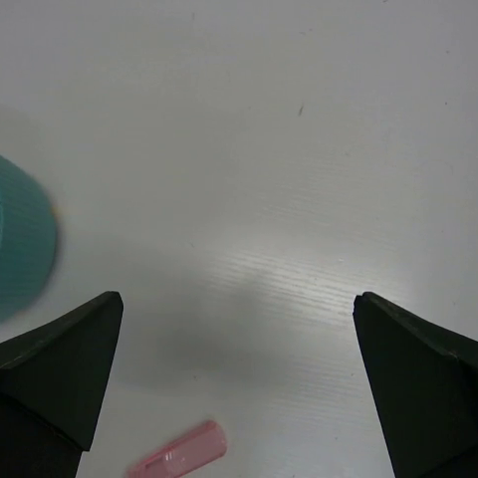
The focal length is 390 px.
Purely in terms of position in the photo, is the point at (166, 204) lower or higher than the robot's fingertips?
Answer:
higher
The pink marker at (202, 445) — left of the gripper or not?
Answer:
yes
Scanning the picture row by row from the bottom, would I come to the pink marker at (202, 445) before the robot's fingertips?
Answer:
yes
